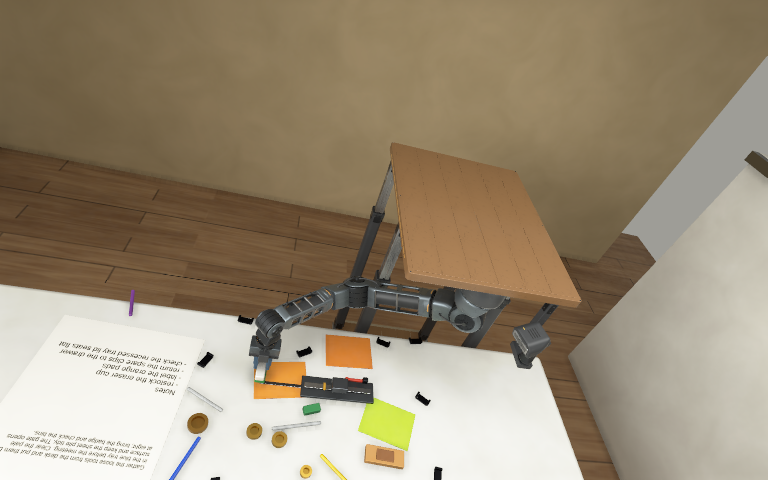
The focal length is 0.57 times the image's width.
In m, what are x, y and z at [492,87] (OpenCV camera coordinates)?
(0.713, -1.002, 2.930)

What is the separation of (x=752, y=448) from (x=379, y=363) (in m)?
1.615

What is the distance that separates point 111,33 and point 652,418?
12.127 ft

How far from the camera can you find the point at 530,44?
2.761 metres

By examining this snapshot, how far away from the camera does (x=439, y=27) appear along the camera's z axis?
266.7 cm

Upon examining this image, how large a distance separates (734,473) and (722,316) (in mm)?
672

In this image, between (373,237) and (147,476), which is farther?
(373,237)

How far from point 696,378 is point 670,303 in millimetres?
396

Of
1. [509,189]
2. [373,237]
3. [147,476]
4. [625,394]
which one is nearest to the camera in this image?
[147,476]

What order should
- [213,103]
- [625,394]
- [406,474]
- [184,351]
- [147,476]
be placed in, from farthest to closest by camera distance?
[213,103] → [625,394] → [184,351] → [406,474] → [147,476]

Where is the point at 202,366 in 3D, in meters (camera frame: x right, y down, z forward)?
(-0.607, 0.423, 1.492)

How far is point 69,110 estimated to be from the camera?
2.884 meters

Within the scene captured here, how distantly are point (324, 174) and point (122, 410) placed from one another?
7.333ft

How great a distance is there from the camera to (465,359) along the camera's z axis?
185.3cm

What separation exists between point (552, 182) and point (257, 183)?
225.4 cm

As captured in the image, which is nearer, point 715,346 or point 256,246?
point 715,346

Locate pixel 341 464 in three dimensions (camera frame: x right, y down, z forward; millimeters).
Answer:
(-133, 703, 1397)

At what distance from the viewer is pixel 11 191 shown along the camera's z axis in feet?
9.088

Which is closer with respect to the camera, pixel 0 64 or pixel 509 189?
pixel 509 189

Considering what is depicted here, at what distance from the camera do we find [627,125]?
316.6cm

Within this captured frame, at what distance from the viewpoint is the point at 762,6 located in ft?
8.808

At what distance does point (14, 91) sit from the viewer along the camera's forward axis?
109.67 inches

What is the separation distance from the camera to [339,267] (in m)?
3.094
